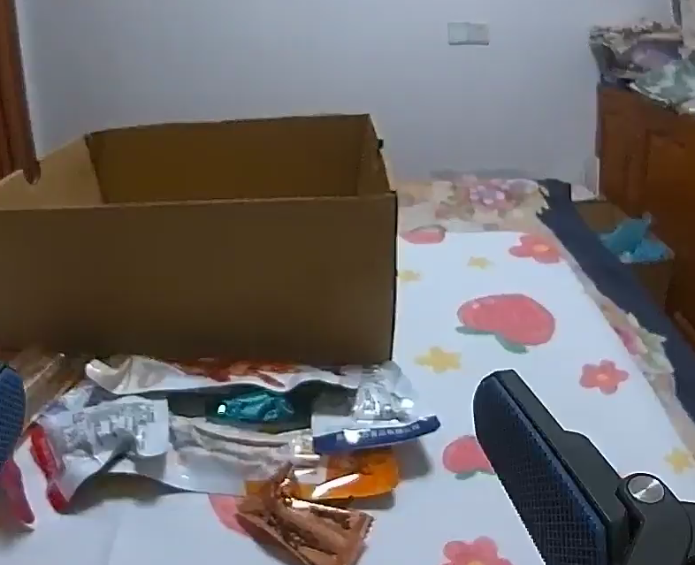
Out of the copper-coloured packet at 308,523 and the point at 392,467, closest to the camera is the copper-coloured packet at 308,523.
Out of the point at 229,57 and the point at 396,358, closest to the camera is the point at 396,358.
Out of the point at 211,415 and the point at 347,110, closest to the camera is the point at 211,415.
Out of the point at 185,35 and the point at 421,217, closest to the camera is the point at 421,217.
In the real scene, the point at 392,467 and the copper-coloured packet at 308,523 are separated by 0.059 metres, point to point.
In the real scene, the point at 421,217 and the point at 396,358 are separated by 0.998 metres, point to point.
